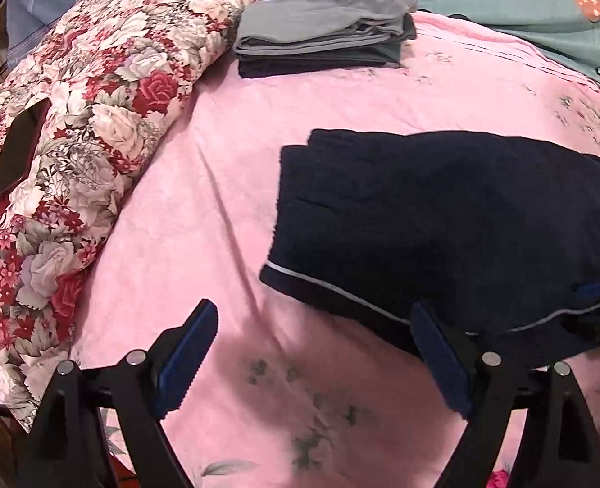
How much distance separates the camera from the spot at (138, 229)? Reply in plain English. The distance between the lens and the spot at (138, 229) is 24.6 centimetres.
What distance is there between the spot at (164, 171) and the spot at (245, 419)? Reply in plain English. Straight-line distance, the spot at (164, 171) to the spot at (245, 419): 26.4 centimetres.
Distance between the spot at (516, 339) and the spot at (236, 147) please
Reply in plain English. From the spot at (516, 339) to the spot at (236, 147) it is 31.5 centimetres.
The spot at (164, 171) is how far from the camera? Reply in plain English. From where the picture was taken, the spot at (164, 171) is about 28.3 centimetres away.
What is the direct line distance between the spot at (310, 428) and the spot at (138, 229)? Reply in plain English. The actual distance between the spot at (310, 428) and the spot at (138, 229) is close to 23.4 centimetres.
Give the depth of the spot at (245, 419) relative to the camera. Reply in plain English. The spot at (245, 419) is at a depth of 15.0 centimetres.
I want to know how far the spot at (516, 339) is from the camera. Reply in plain English. The z-distance from the camera to the spot at (516, 339) is 14.1 centimetres.
Depth of the spot at (310, 428) from the viewer? Reply in plain English. The spot at (310, 428) is at a depth of 14.4 centimetres.
